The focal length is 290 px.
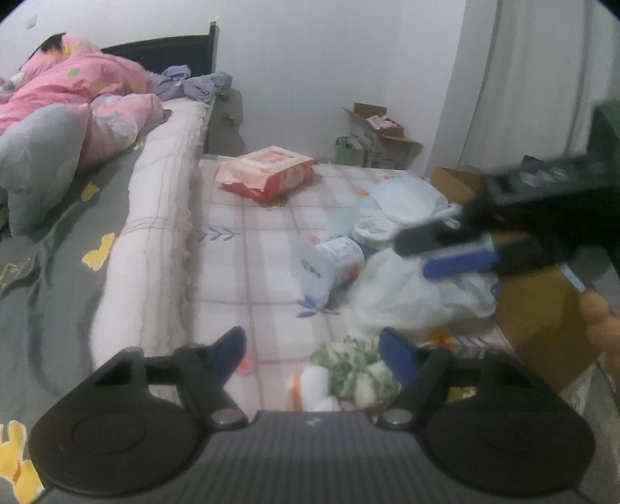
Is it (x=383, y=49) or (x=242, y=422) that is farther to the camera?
(x=383, y=49)

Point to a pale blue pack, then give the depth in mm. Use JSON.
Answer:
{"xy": [333, 260], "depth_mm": 293}

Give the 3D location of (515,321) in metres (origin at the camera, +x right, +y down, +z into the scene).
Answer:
(0.254, 0.074, 0.292)

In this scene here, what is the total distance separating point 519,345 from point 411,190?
24.4cm

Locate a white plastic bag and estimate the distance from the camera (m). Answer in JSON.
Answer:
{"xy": [403, 287], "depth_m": 0.274}

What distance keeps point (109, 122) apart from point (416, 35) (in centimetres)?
189.5

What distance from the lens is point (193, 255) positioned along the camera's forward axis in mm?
332

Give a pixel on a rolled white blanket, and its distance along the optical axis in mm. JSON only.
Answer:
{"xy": [155, 240], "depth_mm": 262}

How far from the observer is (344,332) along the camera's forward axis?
0.292 metres

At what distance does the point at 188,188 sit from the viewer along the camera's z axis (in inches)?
15.18

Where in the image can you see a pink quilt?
(78, 85)

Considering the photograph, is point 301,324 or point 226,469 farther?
point 301,324

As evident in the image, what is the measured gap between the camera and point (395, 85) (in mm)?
1736

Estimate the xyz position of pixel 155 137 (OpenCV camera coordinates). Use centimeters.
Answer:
(-41.0, -32.3, 61.3)

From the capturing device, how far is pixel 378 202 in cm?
34.9

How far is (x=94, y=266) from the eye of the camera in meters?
0.219

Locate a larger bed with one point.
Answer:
(50, 248)

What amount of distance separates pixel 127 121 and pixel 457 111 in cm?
169.6

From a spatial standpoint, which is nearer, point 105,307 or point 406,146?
point 105,307

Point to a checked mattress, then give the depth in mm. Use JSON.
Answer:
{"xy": [264, 248], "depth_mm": 380}

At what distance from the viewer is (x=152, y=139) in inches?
23.97

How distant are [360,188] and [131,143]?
1.788ft

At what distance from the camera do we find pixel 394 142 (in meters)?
1.660
